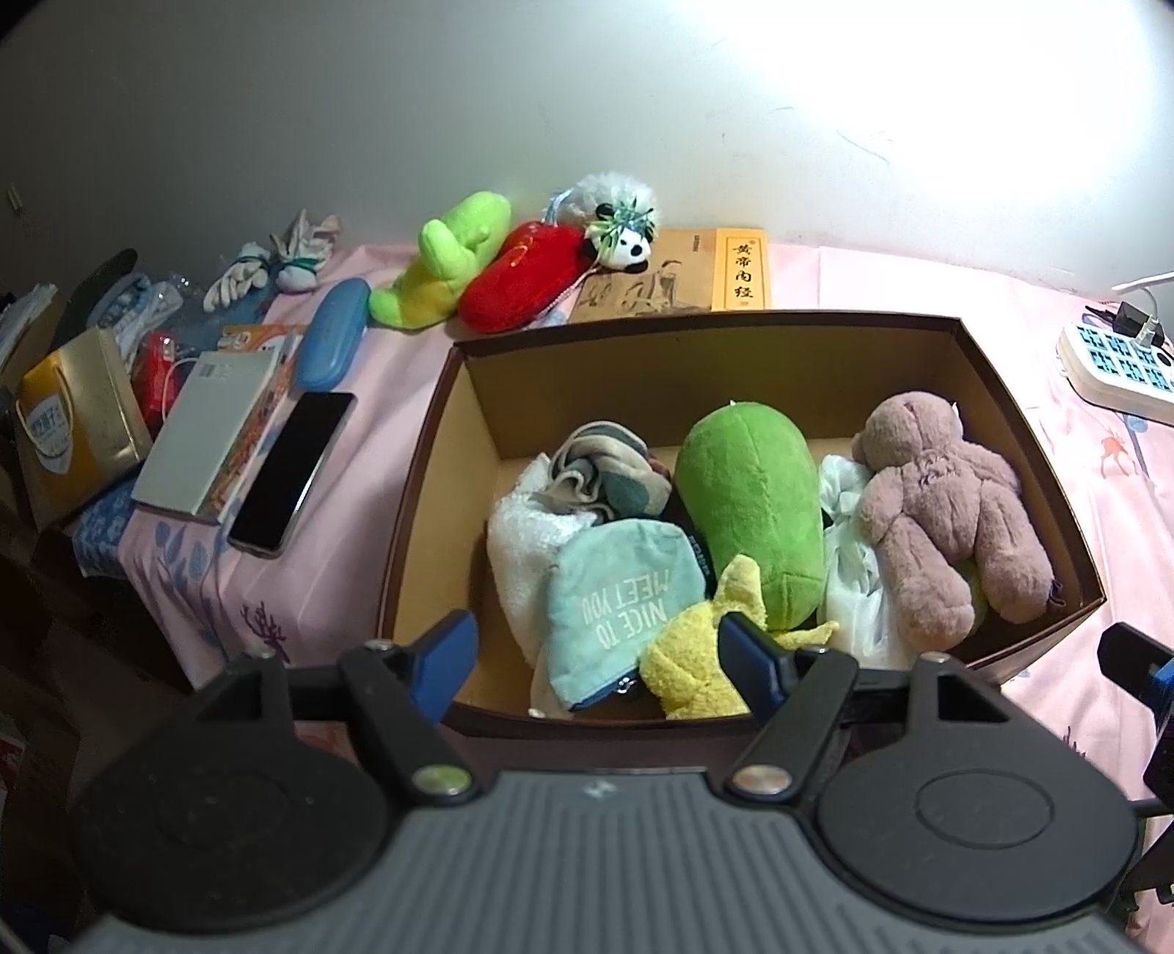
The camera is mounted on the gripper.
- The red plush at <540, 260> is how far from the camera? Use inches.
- 19.4 in
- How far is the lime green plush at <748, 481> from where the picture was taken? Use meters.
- 0.281 m
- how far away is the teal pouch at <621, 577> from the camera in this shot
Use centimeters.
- 27.8 cm
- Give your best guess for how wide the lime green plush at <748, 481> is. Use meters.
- 0.069 m
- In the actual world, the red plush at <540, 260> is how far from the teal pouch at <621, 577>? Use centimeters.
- 34.8 cm
